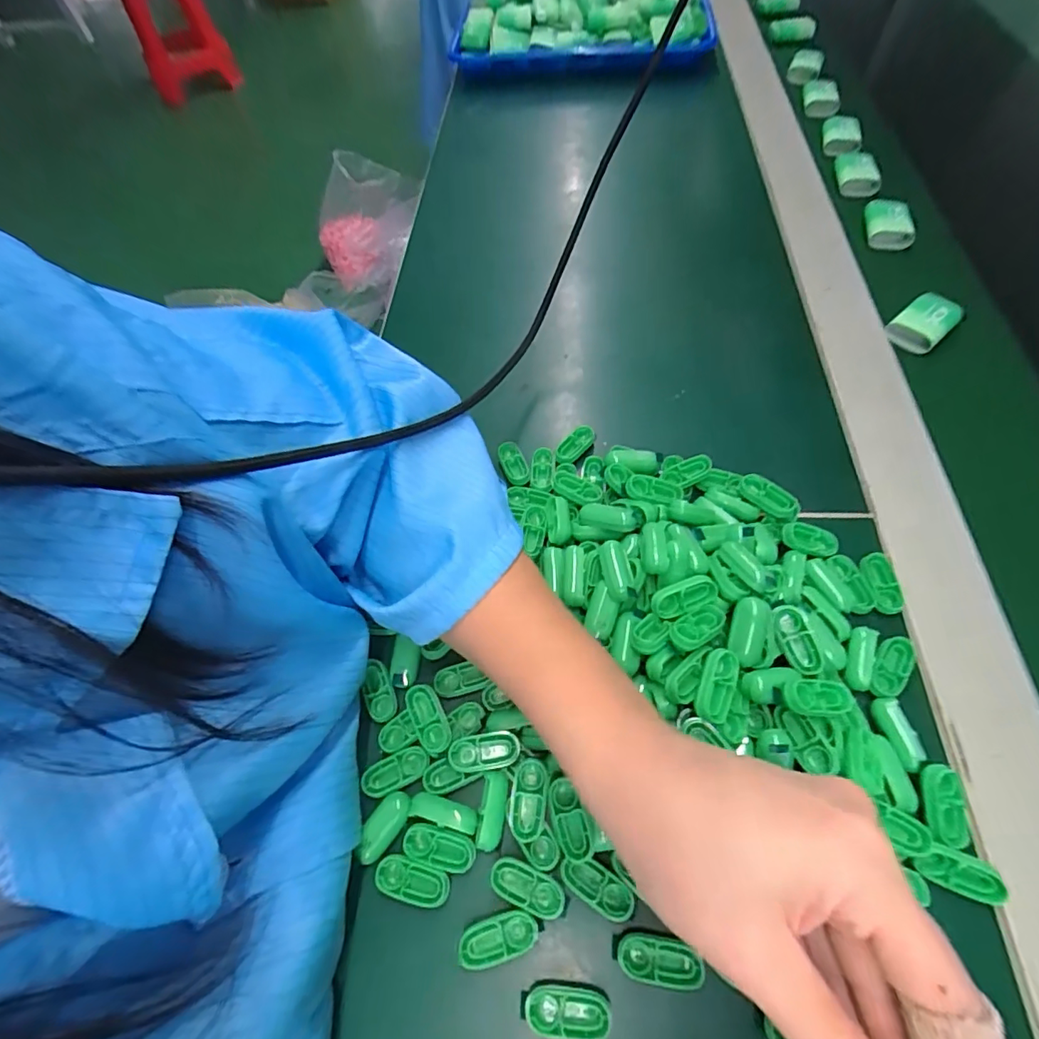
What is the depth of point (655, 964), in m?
0.212
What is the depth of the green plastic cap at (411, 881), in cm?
23.7
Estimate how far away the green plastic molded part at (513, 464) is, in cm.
34.6
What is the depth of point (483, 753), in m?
0.249
